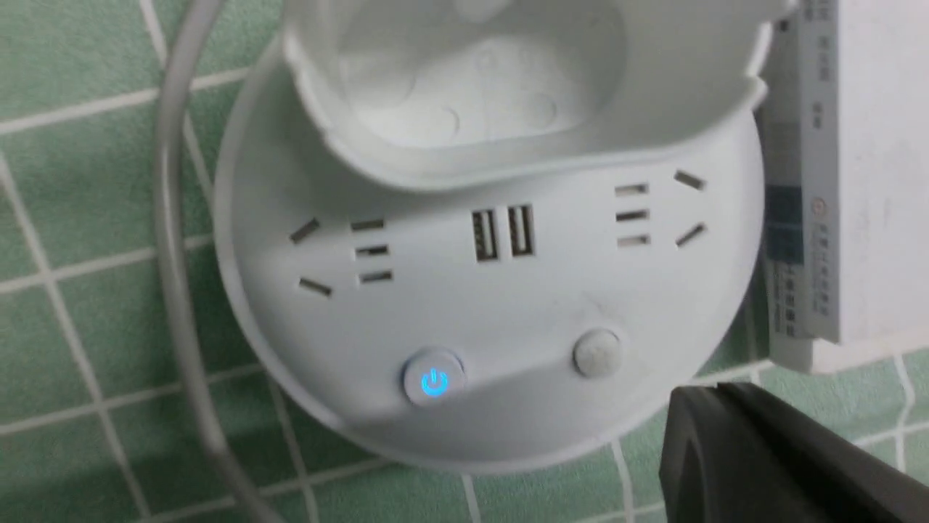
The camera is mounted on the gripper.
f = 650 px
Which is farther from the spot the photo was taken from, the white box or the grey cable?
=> The grey cable is further.
